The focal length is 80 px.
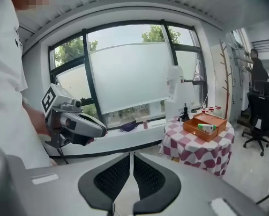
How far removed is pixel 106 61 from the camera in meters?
1.42

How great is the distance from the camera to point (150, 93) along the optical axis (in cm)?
164.4

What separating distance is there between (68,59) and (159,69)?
76.13 inches

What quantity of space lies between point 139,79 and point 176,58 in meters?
0.91

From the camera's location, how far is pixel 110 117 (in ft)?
5.52

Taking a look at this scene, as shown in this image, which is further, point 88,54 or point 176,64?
point 176,64

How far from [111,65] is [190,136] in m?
1.63

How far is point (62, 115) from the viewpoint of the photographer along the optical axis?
0.504 ft

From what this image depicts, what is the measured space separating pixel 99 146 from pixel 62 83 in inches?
63.92

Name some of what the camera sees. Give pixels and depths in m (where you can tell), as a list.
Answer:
- red-and-white checked cloth [190, 152]: 0.410 m
- open orange-brown box container [198, 135]: 0.445 m
- small green-and-white package [208, 126]

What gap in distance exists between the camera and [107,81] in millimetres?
1498

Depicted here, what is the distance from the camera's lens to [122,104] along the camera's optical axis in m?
1.62

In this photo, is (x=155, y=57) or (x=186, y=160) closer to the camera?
(x=186, y=160)

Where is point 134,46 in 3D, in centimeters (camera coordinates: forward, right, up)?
(142.1, 0.2, 121.4)

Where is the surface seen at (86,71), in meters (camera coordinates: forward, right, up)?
(1.328, -0.894, 0.708)

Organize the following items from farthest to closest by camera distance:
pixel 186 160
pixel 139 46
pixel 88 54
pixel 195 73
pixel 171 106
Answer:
pixel 195 73
pixel 139 46
pixel 88 54
pixel 171 106
pixel 186 160

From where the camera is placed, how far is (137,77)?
1550mm

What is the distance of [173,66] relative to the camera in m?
0.99
